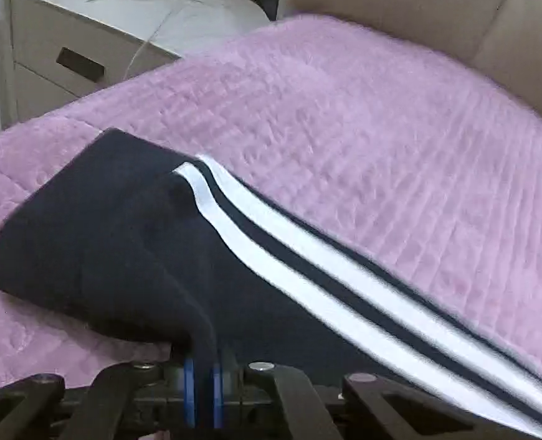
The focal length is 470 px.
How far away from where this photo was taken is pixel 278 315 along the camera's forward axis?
16.2 centimetres

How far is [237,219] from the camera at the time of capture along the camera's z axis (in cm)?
19.1

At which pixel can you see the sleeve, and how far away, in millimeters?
[104, 252], 152 millimeters

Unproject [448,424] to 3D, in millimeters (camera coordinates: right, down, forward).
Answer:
(35, 38, 77)

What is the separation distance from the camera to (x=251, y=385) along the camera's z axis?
0.332 ft

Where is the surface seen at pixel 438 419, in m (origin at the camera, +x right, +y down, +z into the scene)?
(0.033, 0.037, 0.079)

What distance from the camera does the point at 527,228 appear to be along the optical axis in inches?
10.83

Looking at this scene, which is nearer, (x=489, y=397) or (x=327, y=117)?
(x=489, y=397)

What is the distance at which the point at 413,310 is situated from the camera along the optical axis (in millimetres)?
188

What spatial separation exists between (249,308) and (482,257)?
0.147m

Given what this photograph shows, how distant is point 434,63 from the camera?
17.45 inches

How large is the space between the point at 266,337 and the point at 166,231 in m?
0.054

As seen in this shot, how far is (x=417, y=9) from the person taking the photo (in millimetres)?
490

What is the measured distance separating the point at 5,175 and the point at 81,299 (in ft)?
0.306

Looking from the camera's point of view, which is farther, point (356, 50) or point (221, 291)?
point (356, 50)

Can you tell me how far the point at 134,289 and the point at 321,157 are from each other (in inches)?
6.03

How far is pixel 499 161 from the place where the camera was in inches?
12.99
